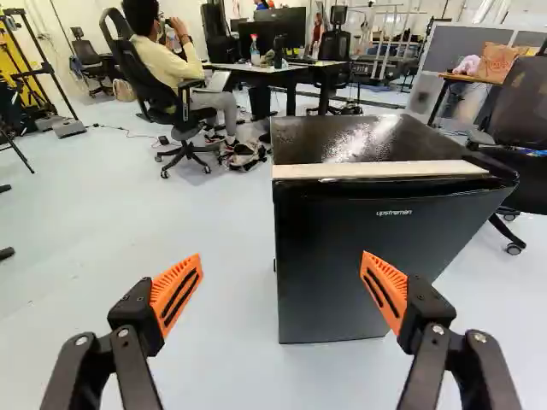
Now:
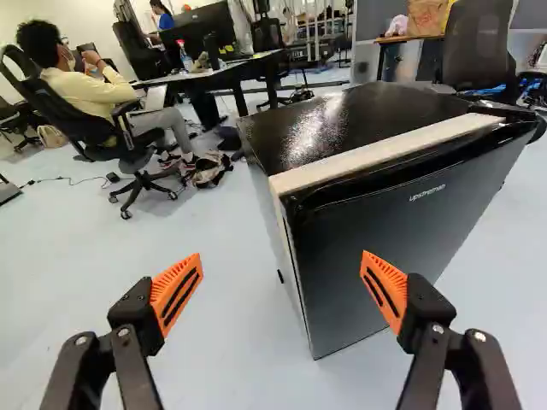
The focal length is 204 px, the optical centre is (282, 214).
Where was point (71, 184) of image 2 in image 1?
[128, 135]
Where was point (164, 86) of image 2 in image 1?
[228, 72]
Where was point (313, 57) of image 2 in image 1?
[377, 75]
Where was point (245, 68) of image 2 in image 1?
[304, 73]
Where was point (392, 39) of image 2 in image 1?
[458, 77]
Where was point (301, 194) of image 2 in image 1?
[287, 182]
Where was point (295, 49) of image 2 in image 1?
[361, 63]
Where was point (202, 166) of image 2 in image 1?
[240, 151]
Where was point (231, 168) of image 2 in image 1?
[264, 159]
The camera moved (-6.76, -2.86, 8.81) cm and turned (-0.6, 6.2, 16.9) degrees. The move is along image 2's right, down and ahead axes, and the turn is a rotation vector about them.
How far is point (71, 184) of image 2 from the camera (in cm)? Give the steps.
In image 1: (128, 135)
Lens distortion: too large to triangulate
Estimated depth ≈ 238.4 cm
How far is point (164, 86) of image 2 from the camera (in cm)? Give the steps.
In image 1: (228, 72)
Lens distortion: small
Without the rotation = (228, 72) rotated by (0.6, -6.2, -16.9) degrees = (161, 88)
Shift in x = 161 - 164 = -3 px, too small to triangulate
Estimated depth ≈ 153.4 cm
